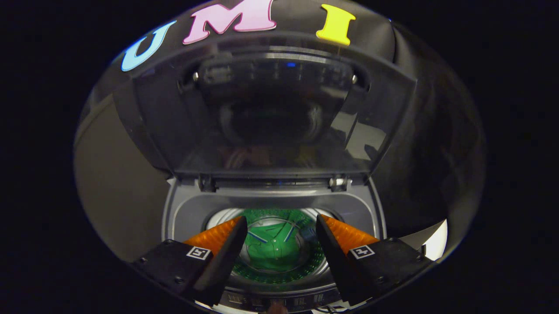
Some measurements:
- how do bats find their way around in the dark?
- most bats make high-pitched sounds and listen for the echoes.
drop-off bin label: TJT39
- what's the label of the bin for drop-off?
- TJT39
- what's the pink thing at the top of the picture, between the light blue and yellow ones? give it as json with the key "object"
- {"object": "letter m"}
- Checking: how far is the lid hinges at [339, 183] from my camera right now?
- 10.0 inches, roughly.
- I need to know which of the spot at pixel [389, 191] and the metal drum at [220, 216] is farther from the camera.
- The spot at pixel [389, 191] is more distant.
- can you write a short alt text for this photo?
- a fisheye view of a gripper reaching toward an open top-loading washer with green fabric inside.
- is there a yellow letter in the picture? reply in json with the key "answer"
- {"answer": "yes"}
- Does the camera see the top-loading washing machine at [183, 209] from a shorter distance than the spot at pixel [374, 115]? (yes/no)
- No.
